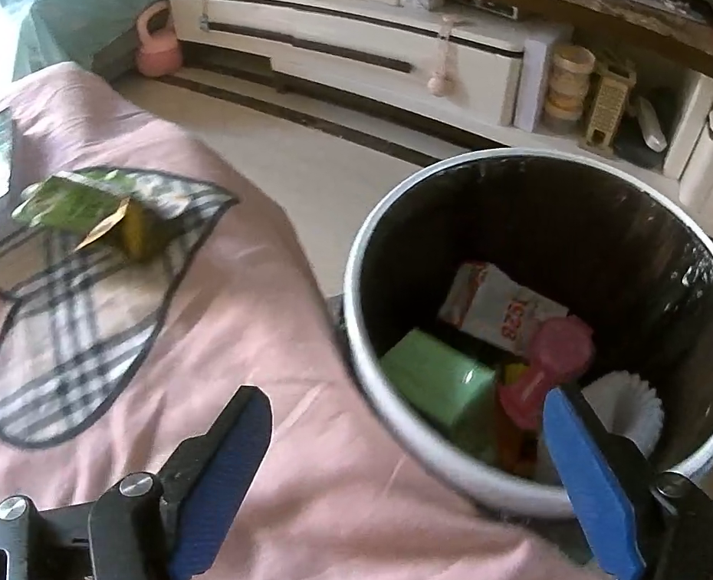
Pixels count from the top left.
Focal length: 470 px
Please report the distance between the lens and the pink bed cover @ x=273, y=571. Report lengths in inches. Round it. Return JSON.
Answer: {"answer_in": 6}
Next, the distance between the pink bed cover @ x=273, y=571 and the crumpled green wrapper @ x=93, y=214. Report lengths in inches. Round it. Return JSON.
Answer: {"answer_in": 9}
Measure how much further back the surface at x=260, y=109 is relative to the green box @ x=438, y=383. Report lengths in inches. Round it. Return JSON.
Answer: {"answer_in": 42}
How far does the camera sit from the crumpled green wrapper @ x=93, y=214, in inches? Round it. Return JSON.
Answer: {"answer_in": 10}
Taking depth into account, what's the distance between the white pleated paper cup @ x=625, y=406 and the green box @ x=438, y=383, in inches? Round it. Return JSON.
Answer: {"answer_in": 5}
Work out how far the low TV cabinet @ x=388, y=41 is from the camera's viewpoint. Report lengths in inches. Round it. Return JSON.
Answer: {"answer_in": 38}
